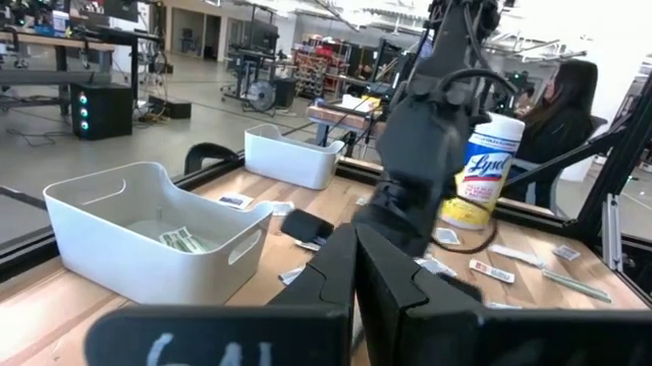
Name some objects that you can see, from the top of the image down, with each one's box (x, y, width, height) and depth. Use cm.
- black computer tower: [70, 83, 63, 57], 297.2 cm
- white plastic bin: [244, 124, 100, 66], 66.8 cm
- black office chair: [184, 142, 55, 33], 64.9 cm
- white plastic bin: [44, 163, 229, 142], 27.8 cm
- wooden desk: [0, 170, 646, 196], 28.3 cm
- small white packet: [217, 193, 36, 17], 55.1 cm
- small white packet: [489, 244, 57, 24], 55.7 cm
- small white packet: [553, 245, 28, 16], 61.4 cm
- small white packet: [470, 259, 45, 25], 48.4 cm

